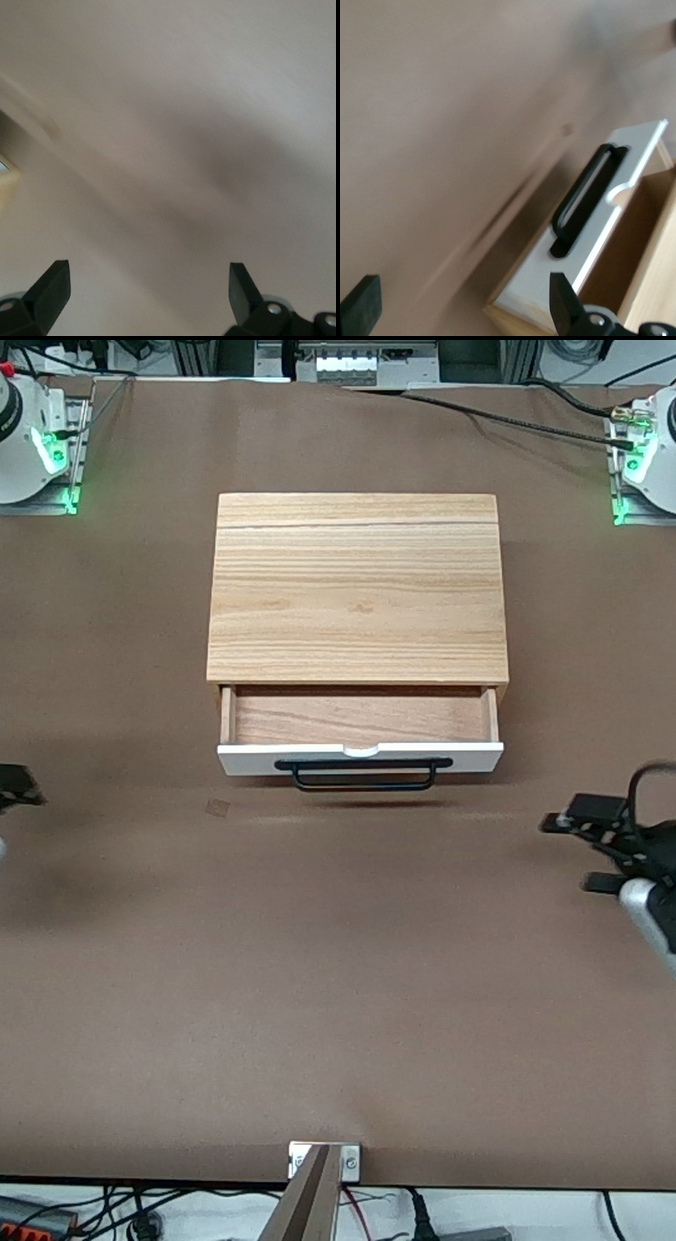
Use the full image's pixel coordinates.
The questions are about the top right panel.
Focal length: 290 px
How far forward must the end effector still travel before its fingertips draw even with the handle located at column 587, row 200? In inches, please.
7.8 inches.
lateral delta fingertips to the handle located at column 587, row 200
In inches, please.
Right by 5.5 inches.
